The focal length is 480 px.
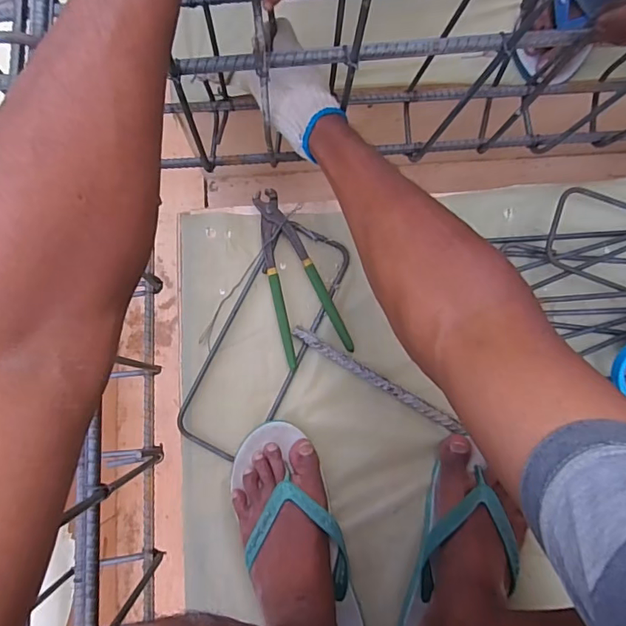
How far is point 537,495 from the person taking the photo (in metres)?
0.231

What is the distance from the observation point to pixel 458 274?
328 mm

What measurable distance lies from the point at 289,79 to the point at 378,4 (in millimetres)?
301

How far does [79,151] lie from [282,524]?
1.463ft

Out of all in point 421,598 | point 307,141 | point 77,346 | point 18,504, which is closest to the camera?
point 18,504

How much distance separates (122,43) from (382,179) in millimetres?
229

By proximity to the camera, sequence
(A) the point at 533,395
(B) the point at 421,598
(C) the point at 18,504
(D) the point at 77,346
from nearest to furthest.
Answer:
1. (C) the point at 18,504
2. (D) the point at 77,346
3. (A) the point at 533,395
4. (B) the point at 421,598

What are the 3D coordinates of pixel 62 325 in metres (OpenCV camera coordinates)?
(-0.104, 0.005, 0.189)

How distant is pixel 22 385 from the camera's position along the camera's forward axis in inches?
6.67

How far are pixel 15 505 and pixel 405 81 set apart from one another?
0.583m

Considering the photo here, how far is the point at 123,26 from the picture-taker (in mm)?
212

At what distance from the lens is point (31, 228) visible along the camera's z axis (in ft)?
0.582

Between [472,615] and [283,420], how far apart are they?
0.879 feet

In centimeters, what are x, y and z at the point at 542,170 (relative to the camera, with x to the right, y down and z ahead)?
(39.5, -25.0, 86.0)

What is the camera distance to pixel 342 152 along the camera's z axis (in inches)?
16.86

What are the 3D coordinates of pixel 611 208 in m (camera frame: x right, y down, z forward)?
(0.346, -0.123, 0.584)

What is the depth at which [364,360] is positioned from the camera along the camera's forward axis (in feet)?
1.933

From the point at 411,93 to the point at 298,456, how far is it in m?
0.453

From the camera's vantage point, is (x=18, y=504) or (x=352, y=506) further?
(x=352, y=506)

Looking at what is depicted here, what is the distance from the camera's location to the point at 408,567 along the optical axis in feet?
1.868

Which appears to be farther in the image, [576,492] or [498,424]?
[498,424]

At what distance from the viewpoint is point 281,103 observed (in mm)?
464

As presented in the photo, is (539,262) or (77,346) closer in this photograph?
(77,346)
